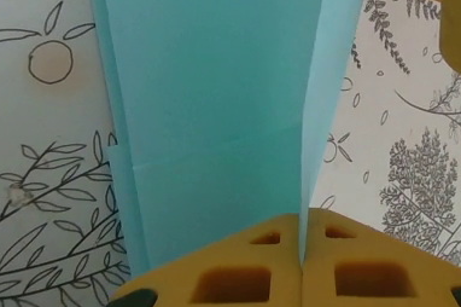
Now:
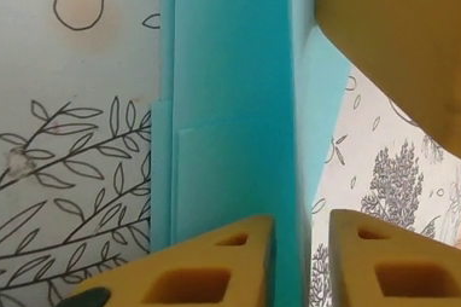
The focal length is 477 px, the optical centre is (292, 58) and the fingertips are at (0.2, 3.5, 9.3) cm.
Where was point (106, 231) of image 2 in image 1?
[106, 243]
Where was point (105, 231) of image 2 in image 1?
[104, 243]
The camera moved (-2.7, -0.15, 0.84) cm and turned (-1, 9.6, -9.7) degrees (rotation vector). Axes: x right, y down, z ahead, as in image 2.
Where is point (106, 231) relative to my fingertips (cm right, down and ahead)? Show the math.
In image 1: (106, 243)
Lens distortion: small
Corrected for the turn = (106, 243) rotated by (1, -9.6, 9.7) degrees = (-23, 206)
Disparity in x = -23 - 106 = -129 px
Pixels from centre = -23 - 292 = -315 px
Depth = (focal length × move right - pixels from centre × move ahead) / disparity = (477 × (-2.7) - (-315) × 0.84) / (-129) = (-1287.9 - (-264.6)) / (-129) = -1023.3 / (-129) = 7.9 cm
Right of the camera = (x - centre x) × depth / focal length = (106 - 292) × 7.9 / 477 = -3.1 cm
Down from the camera = (y - centre y) × depth / focal length = (231 - 58) × 7.9 / 477 = 2.9 cm
Offset = (right, down, depth) - fingertips = (-3.1, 2.9, 7.9) - (0.2, 3.5, 9.3) = (-3.3, -0.6, -1.4) cm
Is that point where the fingertips would close? maybe
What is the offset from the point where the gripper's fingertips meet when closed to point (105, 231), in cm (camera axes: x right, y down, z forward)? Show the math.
In image 1: (104, 243)
Lens distortion: small
Corrected for the turn = (104, 243) rotated by (1, -9.6, 9.7) degrees = (-25, 206)
Disparity in x = -25 - 105 = -130 px
Pixels from centre = -25 - 292 = -317 px
Depth = (focal length × move right - pixels from centre × move ahead) / disparity = (477 × (-2.7) - (-317) × 0.84) / (-130) = (-1287.9 - (-266.28)) / (-130) = -1021.62 / (-130) = 7.9 cm
Right of the camera = (x - centre x) × depth / focal length = (105 - 292) × 7.9 / 477 = -3.1 cm
Down from the camera = (y - centre y) × depth / focal length = (231 - 58) × 7.9 / 477 = 2.9 cm
Offset = (right, down, depth) - fingertips = (-3.1, 2.9, 7.9) - (0.2, 3.5, 9.3) = (-3.3, -0.6, -1.4) cm
Is that point where the fingertips would close? maybe
